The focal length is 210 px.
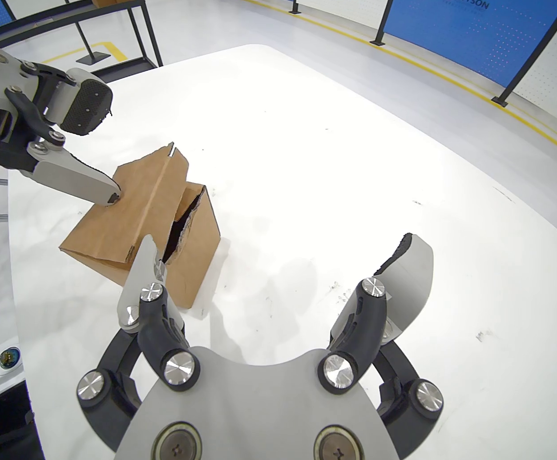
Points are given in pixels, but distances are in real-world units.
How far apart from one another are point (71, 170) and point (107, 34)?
371.2 centimetres

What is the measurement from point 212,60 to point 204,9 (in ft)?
12.03

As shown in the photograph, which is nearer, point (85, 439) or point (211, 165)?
point (85, 439)

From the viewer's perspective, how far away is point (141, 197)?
0.14 metres

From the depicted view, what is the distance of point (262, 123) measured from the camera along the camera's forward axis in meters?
0.35

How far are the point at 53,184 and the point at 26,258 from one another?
182 millimetres

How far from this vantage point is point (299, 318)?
0.20m

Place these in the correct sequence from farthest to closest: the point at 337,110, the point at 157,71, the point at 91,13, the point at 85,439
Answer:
1. the point at 91,13
2. the point at 157,71
3. the point at 337,110
4. the point at 85,439

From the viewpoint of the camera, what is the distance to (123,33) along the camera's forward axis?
7.437 feet

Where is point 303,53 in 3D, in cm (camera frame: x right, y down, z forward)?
(22.9, -173.7, 204.9)

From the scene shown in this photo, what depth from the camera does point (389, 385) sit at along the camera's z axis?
0.08 meters

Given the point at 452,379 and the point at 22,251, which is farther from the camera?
the point at 22,251

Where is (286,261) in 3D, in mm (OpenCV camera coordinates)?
(4, 36, 229)

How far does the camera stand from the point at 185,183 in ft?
0.54

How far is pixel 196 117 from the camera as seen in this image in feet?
1.16

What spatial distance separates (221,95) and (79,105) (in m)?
0.27

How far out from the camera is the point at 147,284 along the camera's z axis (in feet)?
0.29

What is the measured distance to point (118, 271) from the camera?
0.416 feet

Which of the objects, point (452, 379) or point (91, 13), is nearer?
point (452, 379)

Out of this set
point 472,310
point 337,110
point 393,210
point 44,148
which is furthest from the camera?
point 337,110

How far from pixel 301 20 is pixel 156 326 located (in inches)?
147.67

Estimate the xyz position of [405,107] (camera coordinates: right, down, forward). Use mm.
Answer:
(970, -939, 1634)

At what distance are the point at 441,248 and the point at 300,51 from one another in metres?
2.57
